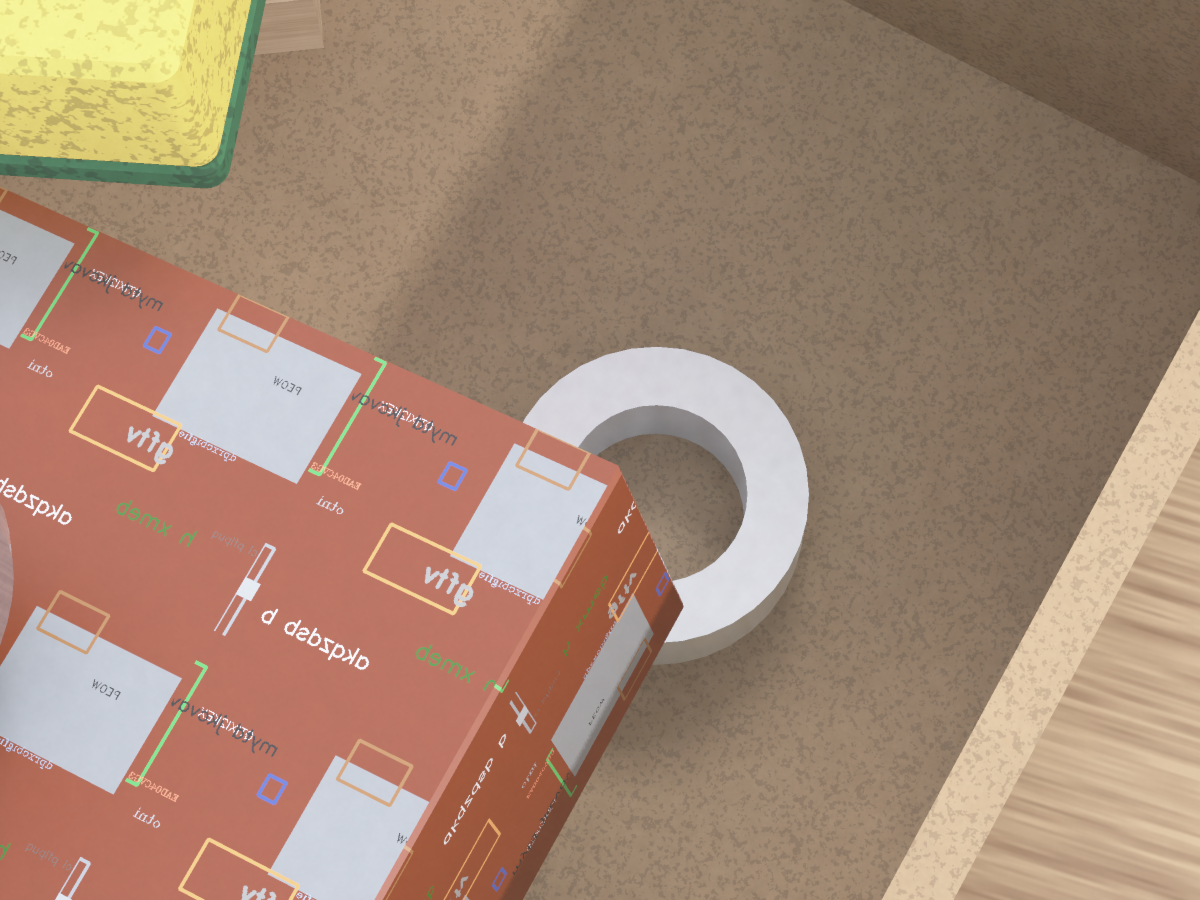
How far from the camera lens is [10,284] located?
0.522 m

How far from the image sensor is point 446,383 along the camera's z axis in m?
0.617

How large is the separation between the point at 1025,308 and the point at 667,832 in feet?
0.383

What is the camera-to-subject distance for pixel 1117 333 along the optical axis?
61.8cm

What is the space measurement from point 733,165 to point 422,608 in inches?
6.50

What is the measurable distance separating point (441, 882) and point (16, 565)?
3.12 inches

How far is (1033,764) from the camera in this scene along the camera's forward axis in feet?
1.969

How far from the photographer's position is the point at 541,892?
0.592m

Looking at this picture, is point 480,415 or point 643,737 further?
point 643,737

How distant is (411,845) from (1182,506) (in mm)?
195

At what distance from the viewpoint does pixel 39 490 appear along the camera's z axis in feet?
1.665

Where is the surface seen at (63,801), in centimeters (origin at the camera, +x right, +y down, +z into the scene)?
(-7.7, 5.1, 48.8)

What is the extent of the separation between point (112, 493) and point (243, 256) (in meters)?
0.126

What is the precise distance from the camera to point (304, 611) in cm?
49.2

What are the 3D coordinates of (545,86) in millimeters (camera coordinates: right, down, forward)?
(-10, -68, 631)

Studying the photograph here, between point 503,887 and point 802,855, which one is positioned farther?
point 802,855

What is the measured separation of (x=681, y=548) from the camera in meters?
0.608

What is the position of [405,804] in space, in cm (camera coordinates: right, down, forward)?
(-2.7, 5.0, 47.8)

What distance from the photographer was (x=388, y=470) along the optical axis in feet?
1.635

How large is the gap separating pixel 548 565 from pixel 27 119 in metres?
0.107
